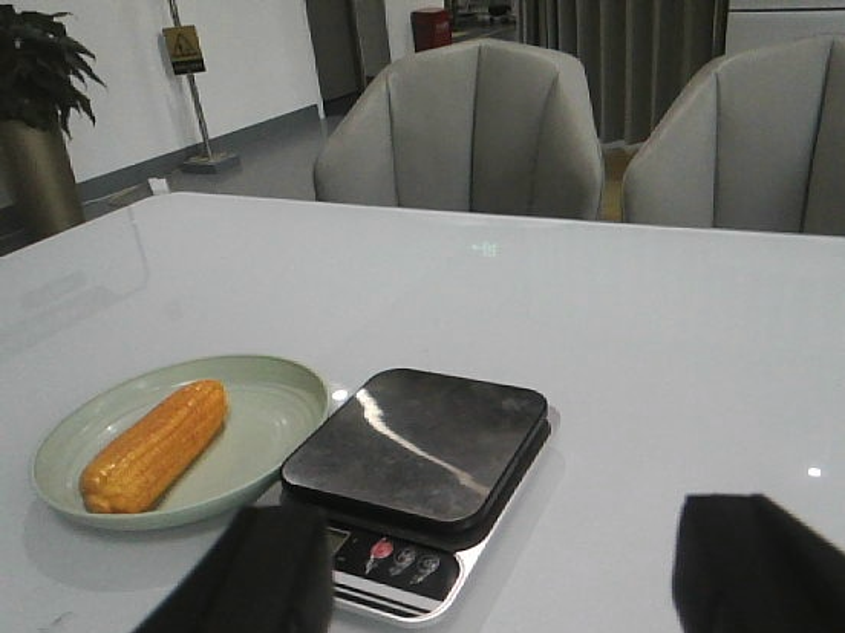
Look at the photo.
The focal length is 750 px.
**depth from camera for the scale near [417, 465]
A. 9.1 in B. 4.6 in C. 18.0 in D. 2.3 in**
C.

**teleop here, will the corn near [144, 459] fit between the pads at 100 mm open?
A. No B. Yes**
B.

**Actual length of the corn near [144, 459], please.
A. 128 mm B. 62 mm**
A.

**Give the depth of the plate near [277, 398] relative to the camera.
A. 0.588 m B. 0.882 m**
A.

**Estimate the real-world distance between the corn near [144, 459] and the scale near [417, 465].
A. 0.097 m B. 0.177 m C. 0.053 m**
B.

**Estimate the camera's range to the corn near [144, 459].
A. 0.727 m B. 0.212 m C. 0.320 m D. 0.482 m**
D.

